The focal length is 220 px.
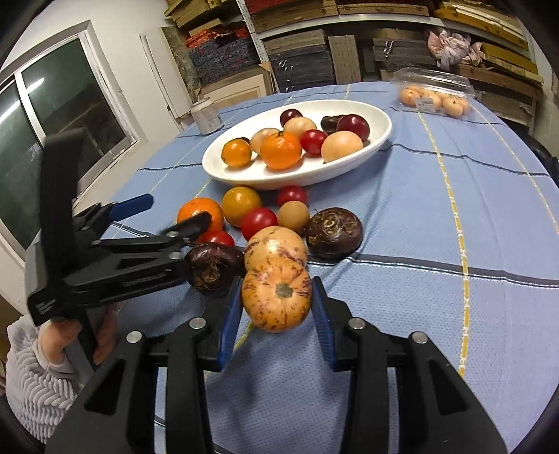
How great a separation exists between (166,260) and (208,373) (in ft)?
0.277

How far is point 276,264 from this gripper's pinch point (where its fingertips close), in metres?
0.027

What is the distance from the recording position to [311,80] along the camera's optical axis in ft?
3.667

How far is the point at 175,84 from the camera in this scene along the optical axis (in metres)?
1.219

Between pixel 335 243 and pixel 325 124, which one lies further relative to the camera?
pixel 325 124

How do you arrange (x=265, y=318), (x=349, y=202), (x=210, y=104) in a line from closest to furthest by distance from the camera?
(x=265, y=318)
(x=349, y=202)
(x=210, y=104)

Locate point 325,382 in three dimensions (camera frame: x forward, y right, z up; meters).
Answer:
(0.099, 0.029, -0.089)

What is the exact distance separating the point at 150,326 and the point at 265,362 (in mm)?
118

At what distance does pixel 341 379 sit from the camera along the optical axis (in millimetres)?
98

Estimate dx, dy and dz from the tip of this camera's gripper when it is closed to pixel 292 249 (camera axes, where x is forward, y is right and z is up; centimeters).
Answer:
(1.0, 1.0, 2.4)

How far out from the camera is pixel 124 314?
0.579 ft

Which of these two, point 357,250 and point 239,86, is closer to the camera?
point 357,250

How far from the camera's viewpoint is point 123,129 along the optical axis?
3.525 feet

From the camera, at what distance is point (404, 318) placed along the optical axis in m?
0.110

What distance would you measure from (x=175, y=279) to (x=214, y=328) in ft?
0.180

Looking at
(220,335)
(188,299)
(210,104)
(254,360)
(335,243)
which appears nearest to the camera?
(220,335)

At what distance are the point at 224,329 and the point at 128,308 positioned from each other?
182mm

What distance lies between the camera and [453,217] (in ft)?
0.462

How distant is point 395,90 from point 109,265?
61.0 centimetres

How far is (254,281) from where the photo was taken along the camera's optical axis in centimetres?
10.5

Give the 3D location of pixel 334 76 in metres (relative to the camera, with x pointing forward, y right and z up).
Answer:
(1.062, 0.369, 0.965)

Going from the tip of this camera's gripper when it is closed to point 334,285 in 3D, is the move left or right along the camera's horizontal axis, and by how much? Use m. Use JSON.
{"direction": "right", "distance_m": 0.040}

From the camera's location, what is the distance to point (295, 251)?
140mm

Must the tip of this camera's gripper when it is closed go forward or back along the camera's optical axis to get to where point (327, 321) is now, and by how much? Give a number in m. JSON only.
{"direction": "back", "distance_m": 0.049}

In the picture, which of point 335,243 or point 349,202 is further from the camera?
point 349,202

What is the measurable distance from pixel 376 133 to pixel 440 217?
0.138 metres

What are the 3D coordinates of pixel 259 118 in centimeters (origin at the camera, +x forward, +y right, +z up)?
(35.0, -3.0, 20.2)
